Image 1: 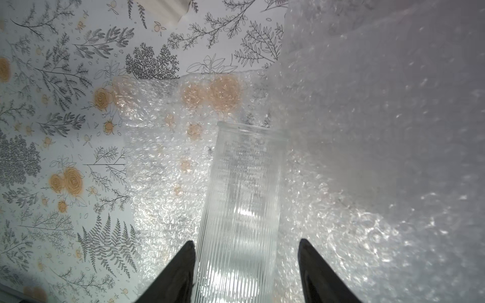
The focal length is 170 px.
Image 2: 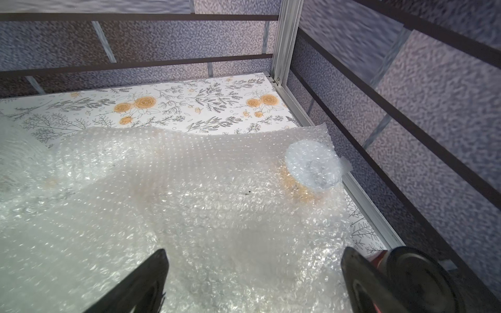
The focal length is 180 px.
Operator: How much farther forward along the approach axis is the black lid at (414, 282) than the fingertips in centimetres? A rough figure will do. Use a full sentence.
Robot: The axial distance from the jaws to the black lid at (414, 282) is 2 centimeters.
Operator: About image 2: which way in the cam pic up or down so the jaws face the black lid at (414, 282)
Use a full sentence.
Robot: From the wrist cam's viewpoint, getting the tool on the black lid at (414, 282) means going down.
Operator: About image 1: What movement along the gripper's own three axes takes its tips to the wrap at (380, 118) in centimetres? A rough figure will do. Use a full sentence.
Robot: Along the gripper's own axes, the wrap at (380, 118) is offset from the fingertips by 13 centimeters to the right, 4 centimeters up and 9 centimeters forward.
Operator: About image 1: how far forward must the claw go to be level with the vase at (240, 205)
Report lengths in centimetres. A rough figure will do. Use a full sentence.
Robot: Along where the gripper points, the separation between its tips and the vase at (240, 205) is 9 centimeters.
